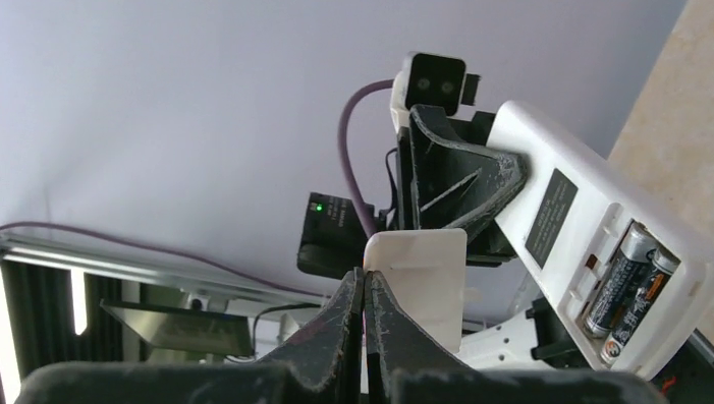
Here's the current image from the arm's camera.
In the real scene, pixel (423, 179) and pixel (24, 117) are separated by 0.692 m, point to point.
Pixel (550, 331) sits 0.441 m from the camera.
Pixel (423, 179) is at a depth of 0.262 m.
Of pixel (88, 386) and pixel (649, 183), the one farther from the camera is pixel (649, 183).
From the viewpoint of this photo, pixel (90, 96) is 0.664 m away.
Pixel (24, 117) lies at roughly 0.683 m from the camera.
